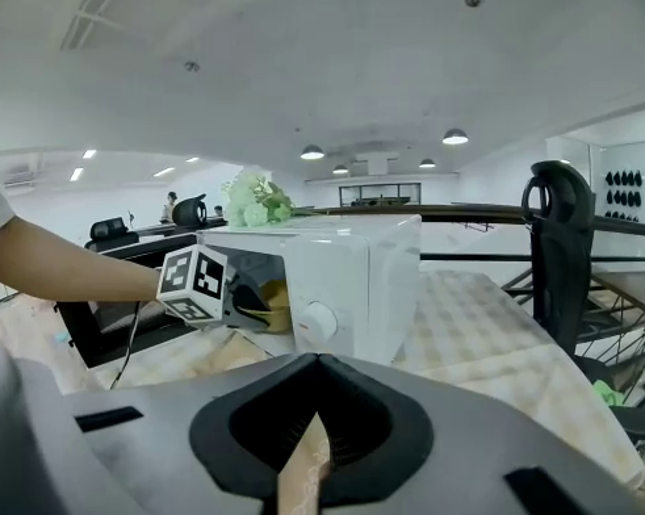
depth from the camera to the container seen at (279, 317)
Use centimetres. 35.5
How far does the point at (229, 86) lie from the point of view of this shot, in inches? 106.6
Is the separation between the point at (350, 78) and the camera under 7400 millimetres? yes
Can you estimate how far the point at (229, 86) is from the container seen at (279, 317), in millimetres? 4274
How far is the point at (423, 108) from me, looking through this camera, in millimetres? 3989
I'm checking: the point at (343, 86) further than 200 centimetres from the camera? yes
